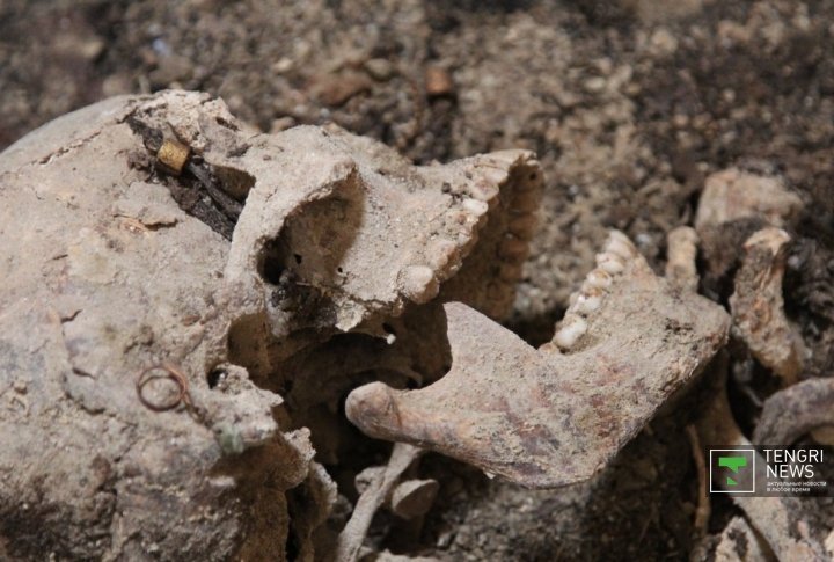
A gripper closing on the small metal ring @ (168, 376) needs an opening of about 1.4 centimetres.
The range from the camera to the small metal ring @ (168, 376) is 41.5 centimetres.
